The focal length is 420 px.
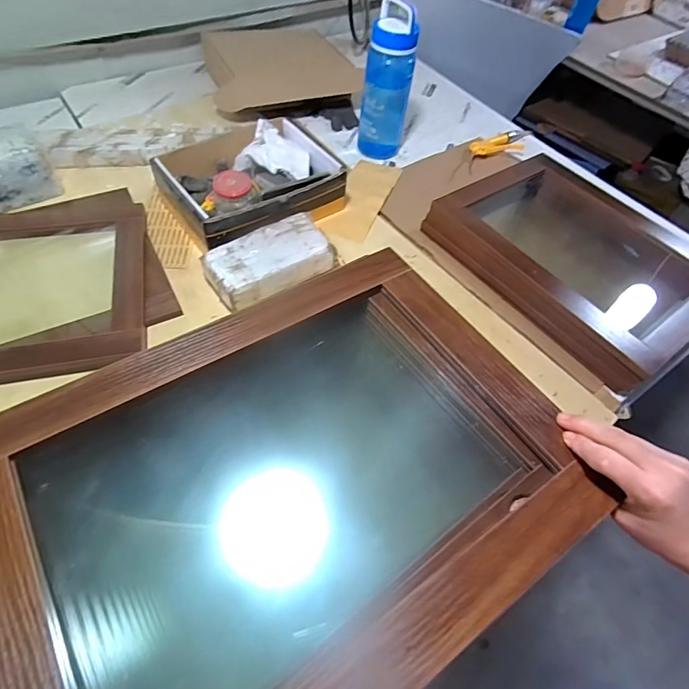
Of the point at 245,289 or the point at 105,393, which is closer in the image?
the point at 105,393

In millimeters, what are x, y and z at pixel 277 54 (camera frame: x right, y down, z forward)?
(-171, -741, 1095)

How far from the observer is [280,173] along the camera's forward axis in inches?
33.46

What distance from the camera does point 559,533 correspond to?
1.061 feet

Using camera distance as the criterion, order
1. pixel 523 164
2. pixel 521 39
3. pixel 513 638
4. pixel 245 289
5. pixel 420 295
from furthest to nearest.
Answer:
pixel 521 39 → pixel 513 638 → pixel 523 164 → pixel 245 289 → pixel 420 295

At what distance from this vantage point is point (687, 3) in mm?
1757

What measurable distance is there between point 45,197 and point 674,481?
1.059 metres

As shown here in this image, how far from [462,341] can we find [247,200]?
0.512m

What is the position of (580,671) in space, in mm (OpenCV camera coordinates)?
(699, 968, 1212)

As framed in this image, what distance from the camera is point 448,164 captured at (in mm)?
1060

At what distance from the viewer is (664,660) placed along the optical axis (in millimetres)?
1226

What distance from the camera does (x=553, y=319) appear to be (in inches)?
28.32

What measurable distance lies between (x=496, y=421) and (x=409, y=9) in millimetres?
833

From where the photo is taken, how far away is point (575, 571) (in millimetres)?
1338

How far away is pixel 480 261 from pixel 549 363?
0.725ft

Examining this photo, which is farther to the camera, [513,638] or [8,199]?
[513,638]

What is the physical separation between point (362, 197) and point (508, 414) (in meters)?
0.675

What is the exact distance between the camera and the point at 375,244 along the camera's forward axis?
0.844 meters

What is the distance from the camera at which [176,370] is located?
38.8cm

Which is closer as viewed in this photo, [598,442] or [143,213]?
[598,442]

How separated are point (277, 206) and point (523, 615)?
1.367 meters

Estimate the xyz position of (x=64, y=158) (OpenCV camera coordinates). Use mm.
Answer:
(-576, -381, 869)

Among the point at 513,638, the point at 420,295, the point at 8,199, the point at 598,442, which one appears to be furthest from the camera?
the point at 513,638
